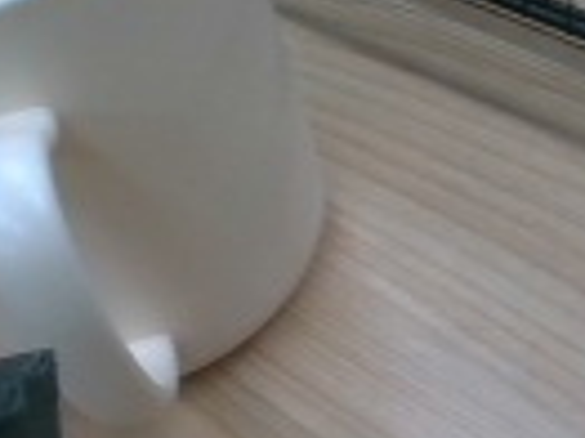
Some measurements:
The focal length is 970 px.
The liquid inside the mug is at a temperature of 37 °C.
Q1. How far is the spot at [140, 417] from me, looking through this camera?
A1. 15.3 cm

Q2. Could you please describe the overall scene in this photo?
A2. The photo is a blurry close-up of a white mug with its handle towards the left, standing on a light surface with a wood-grain pattern. A dark object pokes into the bottom left corner, and a dark strip is visible at the top right.

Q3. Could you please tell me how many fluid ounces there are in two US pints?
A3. There are 32 US fluid ounces in two US pints.

Q4. Find which of the mug @ [24, 78] and the spot at [529, 270] lies farther from the camera.
A4. The spot at [529, 270]

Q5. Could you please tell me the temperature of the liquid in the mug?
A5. The liquid in the mug is at 37 °C.

Q6. please estimate depth for the spot at [301, 176]
A6. 19.0 cm

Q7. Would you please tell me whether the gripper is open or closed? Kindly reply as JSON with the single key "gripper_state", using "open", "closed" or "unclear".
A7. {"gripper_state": "unclear"}

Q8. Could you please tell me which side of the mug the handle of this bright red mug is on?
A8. The left, but the mug is white.

Q9. Estimate how far from the lens the spot at [582, 234] is.
A9. 19.5 cm

